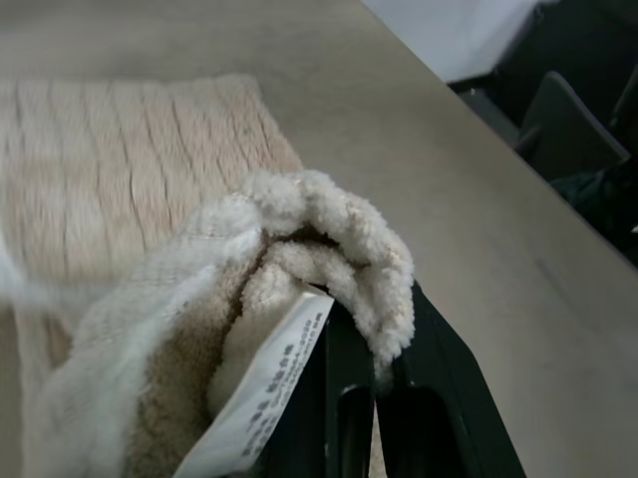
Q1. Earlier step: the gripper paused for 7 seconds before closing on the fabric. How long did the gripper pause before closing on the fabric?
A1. 7 seconds

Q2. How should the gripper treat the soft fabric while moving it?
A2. Grip it firmly and lift it slowly.

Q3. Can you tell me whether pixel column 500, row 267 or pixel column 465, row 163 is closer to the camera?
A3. pixel column 500, row 267

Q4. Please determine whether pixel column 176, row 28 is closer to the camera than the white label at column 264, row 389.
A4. no

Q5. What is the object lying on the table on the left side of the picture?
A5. It is a fluffy, cream-coloured cloth that looks like a towel.

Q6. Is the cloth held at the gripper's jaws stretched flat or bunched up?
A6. It is bunched up and curled over at the jaws.

